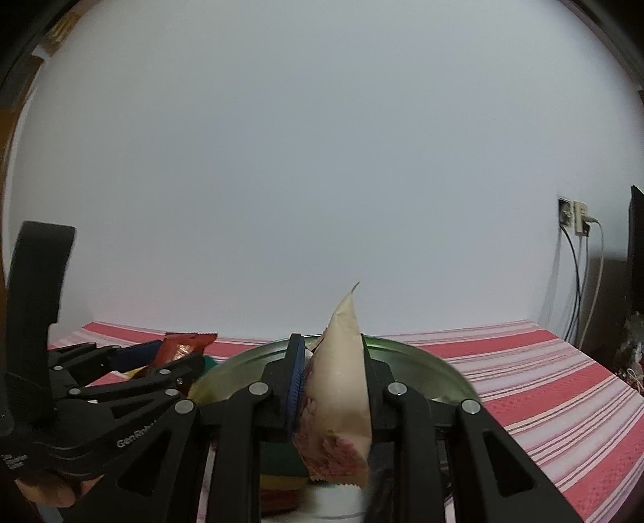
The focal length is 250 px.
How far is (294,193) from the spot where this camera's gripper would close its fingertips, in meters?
0.337

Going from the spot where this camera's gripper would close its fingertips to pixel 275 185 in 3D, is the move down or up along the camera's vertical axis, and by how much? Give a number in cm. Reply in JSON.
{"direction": "up", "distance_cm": 19.0}

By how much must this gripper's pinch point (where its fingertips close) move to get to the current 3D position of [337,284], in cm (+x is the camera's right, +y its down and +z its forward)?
(2.4, -1.9, 32.8)

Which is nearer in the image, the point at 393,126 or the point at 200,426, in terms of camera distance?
the point at 200,426

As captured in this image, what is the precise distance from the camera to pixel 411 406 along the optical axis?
0.221ft

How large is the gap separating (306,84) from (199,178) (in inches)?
10.21

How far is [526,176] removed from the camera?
367 millimetres

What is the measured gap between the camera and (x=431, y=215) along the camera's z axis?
41.3cm

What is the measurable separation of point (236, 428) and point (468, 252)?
488 mm

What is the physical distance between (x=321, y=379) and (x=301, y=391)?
11mm

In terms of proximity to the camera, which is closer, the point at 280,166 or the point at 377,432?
the point at 377,432

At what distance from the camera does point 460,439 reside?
0.056 m

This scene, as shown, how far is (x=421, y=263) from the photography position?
0.440 m

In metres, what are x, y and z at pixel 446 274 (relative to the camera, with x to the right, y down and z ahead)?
(0.236, 0.000, 0.445)

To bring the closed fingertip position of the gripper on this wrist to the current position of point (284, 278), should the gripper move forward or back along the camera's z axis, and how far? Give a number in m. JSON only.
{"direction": "forward", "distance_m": 0.323}

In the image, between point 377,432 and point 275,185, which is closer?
point 377,432

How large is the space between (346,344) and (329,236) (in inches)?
13.73

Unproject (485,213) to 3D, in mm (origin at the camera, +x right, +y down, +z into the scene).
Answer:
(313, -117, 402)

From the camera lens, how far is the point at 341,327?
4.15 inches

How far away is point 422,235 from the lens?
425mm

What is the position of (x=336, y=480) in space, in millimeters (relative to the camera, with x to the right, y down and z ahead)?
(5, 74, 68)

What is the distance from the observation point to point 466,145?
0.363 meters

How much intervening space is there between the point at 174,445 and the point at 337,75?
49.9 cm

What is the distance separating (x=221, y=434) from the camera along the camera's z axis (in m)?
0.054

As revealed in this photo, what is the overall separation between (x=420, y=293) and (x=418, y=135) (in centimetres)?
29.4
